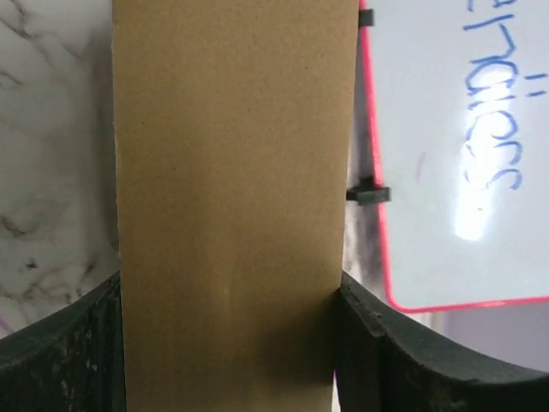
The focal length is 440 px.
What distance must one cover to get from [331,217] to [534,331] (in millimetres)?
546

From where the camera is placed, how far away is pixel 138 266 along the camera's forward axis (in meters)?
0.117

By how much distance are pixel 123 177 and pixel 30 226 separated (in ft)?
0.497

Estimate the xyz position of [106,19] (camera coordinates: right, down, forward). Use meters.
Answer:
(-0.095, -0.105, 0.245)

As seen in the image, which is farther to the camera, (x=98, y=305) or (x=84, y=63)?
(x=84, y=63)

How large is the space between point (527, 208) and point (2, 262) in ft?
1.368

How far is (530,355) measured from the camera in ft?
1.827

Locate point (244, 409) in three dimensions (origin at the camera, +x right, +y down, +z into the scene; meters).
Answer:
(-0.009, 0.062, 0.130)

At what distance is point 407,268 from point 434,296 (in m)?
0.043

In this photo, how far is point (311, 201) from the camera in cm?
12.3

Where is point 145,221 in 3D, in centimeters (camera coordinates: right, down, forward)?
(-3.5, 0.4, 11.6)

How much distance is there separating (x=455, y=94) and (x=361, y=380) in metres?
0.335

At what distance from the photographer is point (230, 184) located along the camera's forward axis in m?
0.118

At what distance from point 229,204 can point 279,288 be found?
0.028 meters

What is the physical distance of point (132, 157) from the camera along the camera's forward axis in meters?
0.113

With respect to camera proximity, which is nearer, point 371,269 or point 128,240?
point 128,240

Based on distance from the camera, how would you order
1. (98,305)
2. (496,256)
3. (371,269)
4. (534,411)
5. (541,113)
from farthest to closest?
(371,269), (496,256), (541,113), (98,305), (534,411)

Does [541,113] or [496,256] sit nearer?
[541,113]

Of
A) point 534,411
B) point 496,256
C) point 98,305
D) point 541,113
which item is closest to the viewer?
point 534,411

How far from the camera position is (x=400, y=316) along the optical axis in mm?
99

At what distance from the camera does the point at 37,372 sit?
0.229 feet

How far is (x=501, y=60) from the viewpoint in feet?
1.202

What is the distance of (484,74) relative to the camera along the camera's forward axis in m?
0.370
